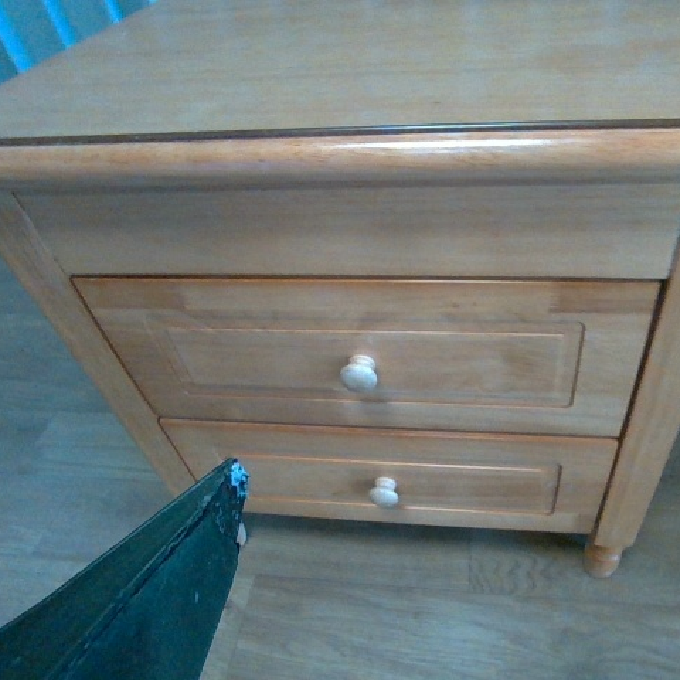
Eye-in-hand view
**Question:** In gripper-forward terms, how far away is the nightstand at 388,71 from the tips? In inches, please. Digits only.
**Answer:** 11.5

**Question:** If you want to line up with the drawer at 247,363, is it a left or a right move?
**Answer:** left

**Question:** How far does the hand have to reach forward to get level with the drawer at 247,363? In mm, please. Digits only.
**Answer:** 269

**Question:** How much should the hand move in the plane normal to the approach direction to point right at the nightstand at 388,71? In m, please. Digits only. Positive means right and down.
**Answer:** [-0.026, -0.045]

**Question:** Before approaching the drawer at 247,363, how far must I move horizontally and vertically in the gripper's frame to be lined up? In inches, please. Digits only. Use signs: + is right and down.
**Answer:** [-5.2, 5.7]

